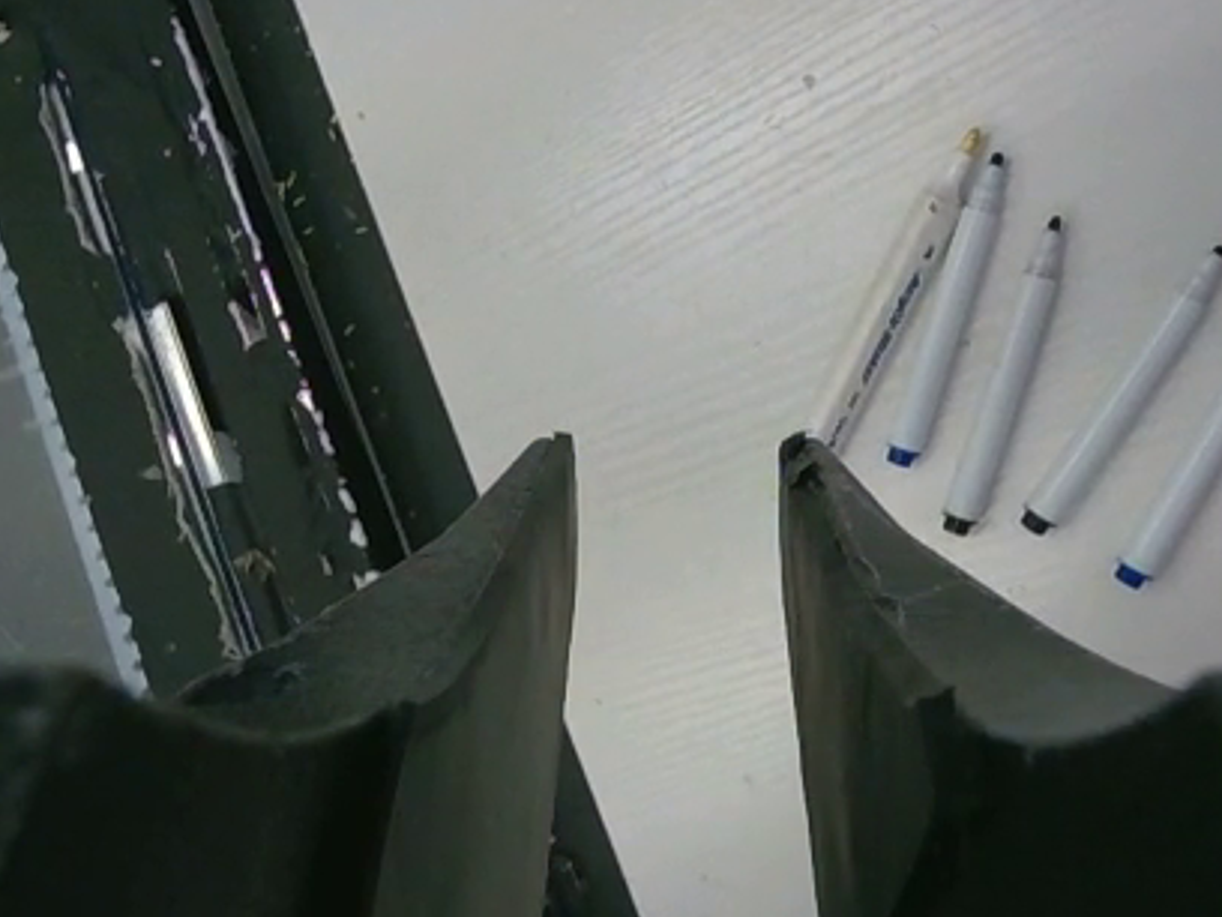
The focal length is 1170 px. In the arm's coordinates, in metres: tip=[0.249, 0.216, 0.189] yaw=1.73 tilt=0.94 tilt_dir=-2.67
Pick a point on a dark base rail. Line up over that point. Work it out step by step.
Dark base rail: pixel (187, 199)
Going straight down, the gripper lands at: (930, 380)
Gap right in the image ≈ -0.267 m
Gap up in the image ≈ 0.058 m
Image right, in the arm's axes = (cos(yaw), sin(yaw)) = (cos(1.73), sin(1.73)) = (-0.159, 0.987)
Image up, in the arm's axes = (-sin(yaw), cos(yaw)) = (-0.987, -0.159)
Move = gap right * image right + gap up * image up = -0.267 * (-0.159, 0.987) + 0.058 * (-0.987, -0.159) = (-0.015, -0.273) m
Goal = tip + move = (0.249, 0.216) + (-0.015, -0.273) = (0.234, -0.057) m
Length of the move = sqrt((-0.015)^2 + (-0.273)^2) = 0.273 m
Lined up before the move (within 0.02 m)? 0.273 >= 0.02, so no
